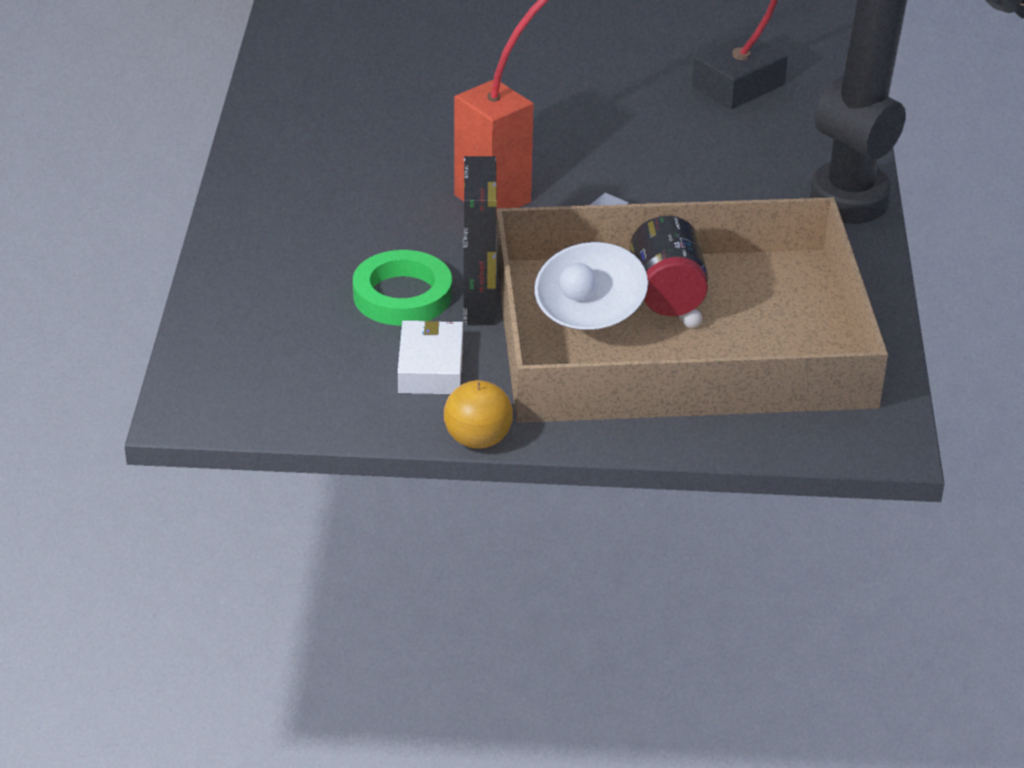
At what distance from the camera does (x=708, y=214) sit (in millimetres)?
2582

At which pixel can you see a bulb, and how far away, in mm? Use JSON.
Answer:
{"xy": [691, 319], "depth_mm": 2489}

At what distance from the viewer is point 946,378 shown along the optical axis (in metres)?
3.823

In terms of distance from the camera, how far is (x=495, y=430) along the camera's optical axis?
7.560ft

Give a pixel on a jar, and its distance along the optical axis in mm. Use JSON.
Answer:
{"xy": [671, 265], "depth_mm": 2441}

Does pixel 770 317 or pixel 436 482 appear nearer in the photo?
pixel 770 317

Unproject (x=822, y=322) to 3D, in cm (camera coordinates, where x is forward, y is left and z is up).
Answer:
(251.7, -35.7, 7.1)

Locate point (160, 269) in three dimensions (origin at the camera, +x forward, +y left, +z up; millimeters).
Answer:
(4037, 649, 211)

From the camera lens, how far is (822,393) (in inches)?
93.82

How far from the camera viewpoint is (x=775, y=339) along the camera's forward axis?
2.491 meters

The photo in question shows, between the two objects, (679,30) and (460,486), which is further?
(460,486)

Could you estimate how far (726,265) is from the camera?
2601 mm

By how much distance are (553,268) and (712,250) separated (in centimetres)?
23.4

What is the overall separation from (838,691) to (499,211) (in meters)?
1.076

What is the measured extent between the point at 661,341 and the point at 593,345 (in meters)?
0.078

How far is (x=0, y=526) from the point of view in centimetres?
349.3

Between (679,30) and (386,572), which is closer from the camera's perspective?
(679,30)

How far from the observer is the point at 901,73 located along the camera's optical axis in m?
4.618

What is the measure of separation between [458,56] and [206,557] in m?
0.953
